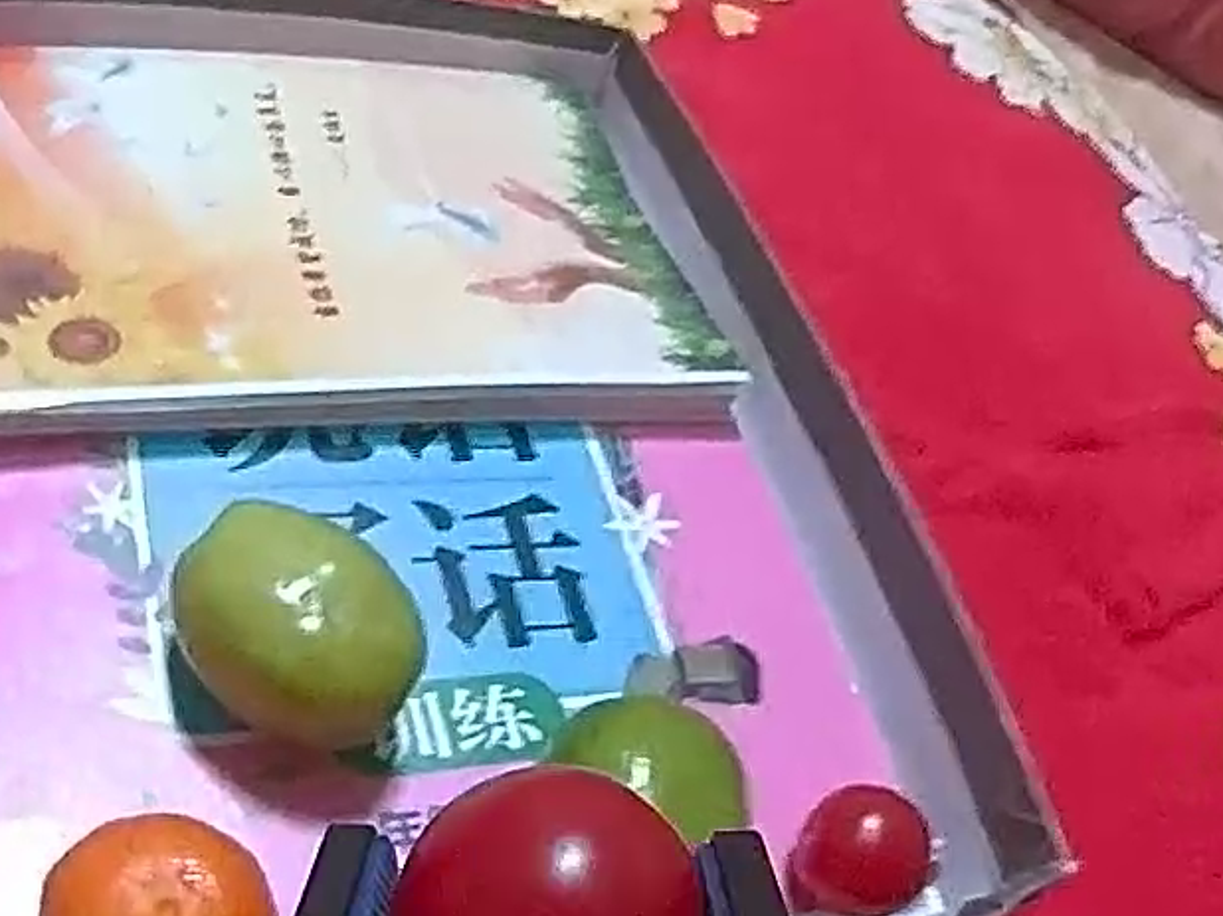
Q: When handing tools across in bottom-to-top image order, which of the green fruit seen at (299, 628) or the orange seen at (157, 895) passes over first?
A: the orange
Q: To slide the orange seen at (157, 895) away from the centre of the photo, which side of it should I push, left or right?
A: right
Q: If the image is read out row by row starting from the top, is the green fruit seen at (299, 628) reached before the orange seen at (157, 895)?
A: yes
